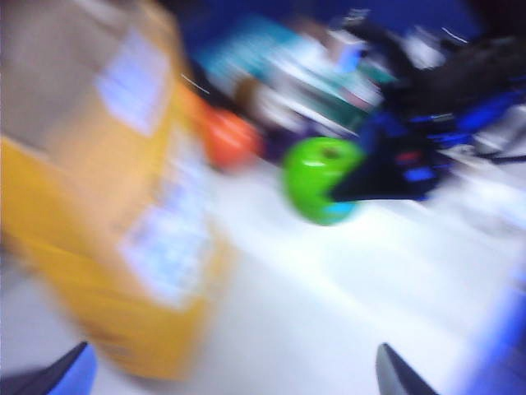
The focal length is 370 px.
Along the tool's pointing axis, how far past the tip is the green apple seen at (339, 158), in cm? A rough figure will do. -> about 22 cm
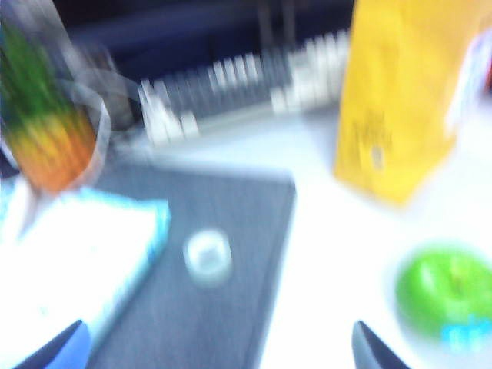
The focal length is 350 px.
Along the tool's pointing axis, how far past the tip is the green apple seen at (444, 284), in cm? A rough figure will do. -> about 13 cm
